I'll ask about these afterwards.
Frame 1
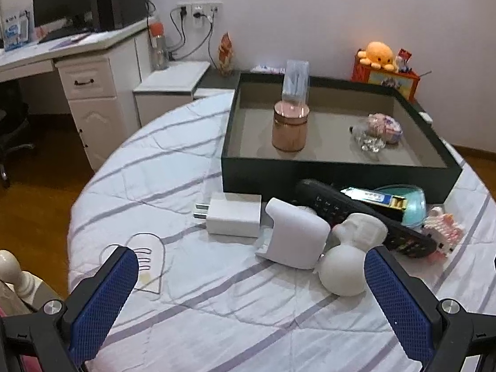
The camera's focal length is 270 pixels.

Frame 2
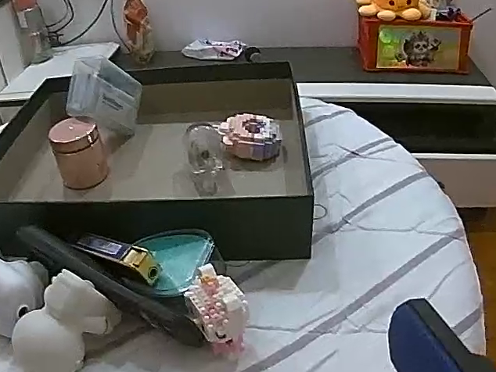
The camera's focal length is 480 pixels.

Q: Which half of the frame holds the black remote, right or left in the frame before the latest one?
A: right
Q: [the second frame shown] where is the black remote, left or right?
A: left
